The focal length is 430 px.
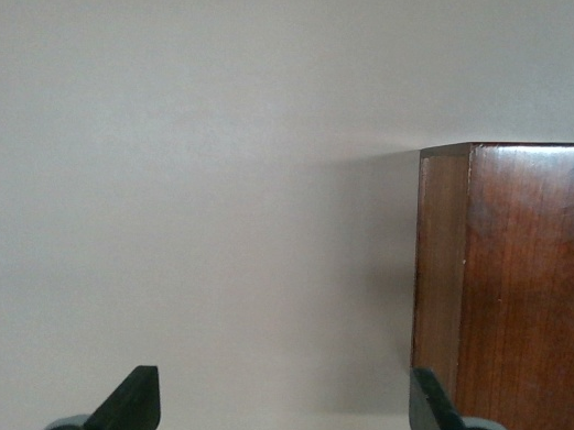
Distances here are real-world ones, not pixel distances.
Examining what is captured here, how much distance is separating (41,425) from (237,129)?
0.569 metres

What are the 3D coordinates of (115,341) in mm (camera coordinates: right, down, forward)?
(-265, 196, 666)

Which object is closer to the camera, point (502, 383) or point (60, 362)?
point (502, 383)

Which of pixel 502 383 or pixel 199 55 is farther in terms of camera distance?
pixel 199 55

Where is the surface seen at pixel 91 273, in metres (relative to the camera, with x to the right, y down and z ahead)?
(-0.294, 0.088, 0.656)

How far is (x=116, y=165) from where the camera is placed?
634 mm

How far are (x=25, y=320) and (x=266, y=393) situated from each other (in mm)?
389

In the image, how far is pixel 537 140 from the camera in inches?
22.82

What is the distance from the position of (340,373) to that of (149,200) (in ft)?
1.271

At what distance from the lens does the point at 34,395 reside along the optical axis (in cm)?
68.8

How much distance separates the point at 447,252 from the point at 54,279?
570mm

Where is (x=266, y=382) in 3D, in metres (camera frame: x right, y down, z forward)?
(-0.032, 0.259, 0.655)

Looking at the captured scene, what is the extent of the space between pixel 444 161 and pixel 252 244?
11.62 inches

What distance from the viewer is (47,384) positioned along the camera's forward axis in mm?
684

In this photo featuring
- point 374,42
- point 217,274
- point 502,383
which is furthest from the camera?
point 217,274

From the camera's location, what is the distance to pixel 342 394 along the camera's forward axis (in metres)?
0.647

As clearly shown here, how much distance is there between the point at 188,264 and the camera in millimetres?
643

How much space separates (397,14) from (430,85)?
10.4cm

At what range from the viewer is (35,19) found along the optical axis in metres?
0.619

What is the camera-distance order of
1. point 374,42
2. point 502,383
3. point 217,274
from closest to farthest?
1. point 502,383
2. point 374,42
3. point 217,274

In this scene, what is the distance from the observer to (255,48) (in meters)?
0.599

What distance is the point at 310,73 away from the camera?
597mm
